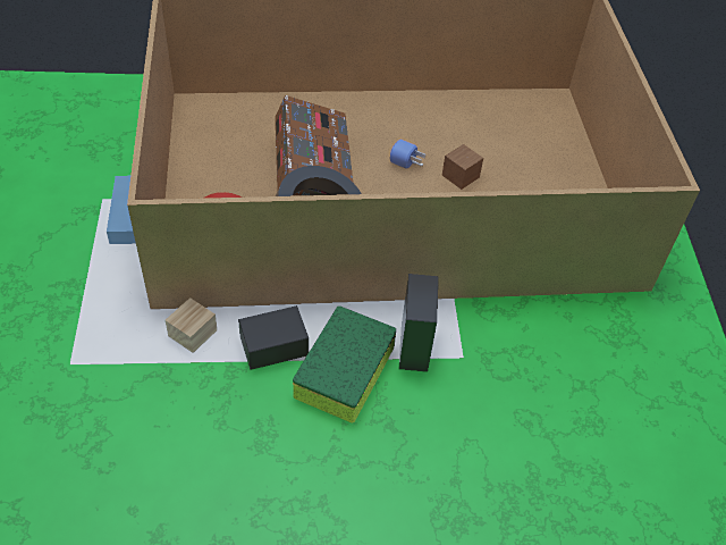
[INFO] the sponge located at (344, 363) depth value (m): 0.917
[INFO] the block located at (462, 166) to the box located at (273, 337) depth separation (m): 0.187
[INFO] more remote of the spot at (332, 443) and the spot at (286, 172): spot at (286, 172)
[INFO] further back: the spot at (609, 49) or the spot at (454, 198): spot at (609, 49)
